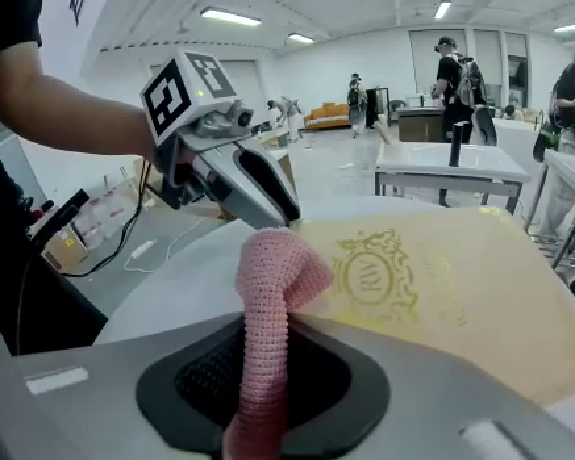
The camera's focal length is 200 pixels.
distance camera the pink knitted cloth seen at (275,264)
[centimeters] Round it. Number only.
9
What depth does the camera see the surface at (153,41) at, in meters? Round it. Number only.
1.96
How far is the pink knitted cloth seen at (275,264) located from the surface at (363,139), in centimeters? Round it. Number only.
456
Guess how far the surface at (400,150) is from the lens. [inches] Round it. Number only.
32
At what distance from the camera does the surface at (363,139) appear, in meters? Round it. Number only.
3.88
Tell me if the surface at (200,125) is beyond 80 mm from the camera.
yes
